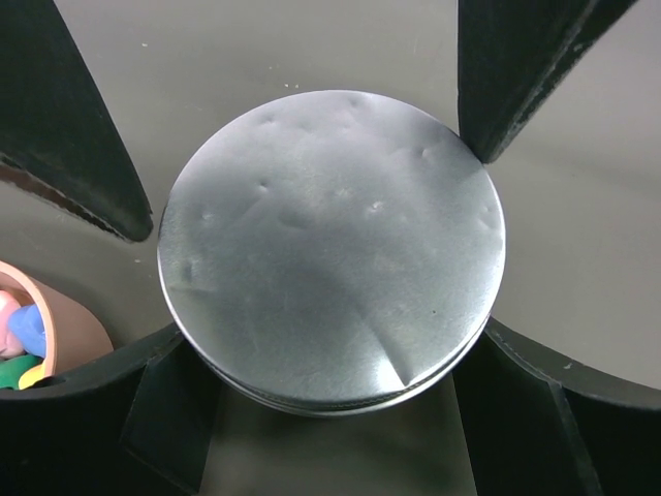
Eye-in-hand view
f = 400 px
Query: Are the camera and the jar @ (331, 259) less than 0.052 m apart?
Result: No.
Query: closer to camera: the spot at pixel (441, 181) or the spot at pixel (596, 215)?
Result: The spot at pixel (441, 181).
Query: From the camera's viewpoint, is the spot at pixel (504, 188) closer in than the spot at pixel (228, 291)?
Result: No.
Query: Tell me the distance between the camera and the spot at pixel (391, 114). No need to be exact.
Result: Around 0.10 m.
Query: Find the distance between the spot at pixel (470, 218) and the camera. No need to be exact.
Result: Around 0.09 m.
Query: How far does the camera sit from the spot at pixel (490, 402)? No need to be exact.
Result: Around 0.09 m.
